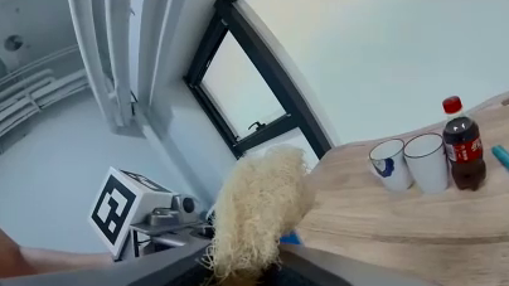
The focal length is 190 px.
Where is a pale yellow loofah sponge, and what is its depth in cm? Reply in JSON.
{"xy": [266, 195], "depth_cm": 9.6}
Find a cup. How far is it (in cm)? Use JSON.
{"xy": [397, 171], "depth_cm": 30.6}
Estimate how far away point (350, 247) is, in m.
0.299
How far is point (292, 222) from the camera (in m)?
0.095
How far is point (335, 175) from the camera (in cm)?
56.6
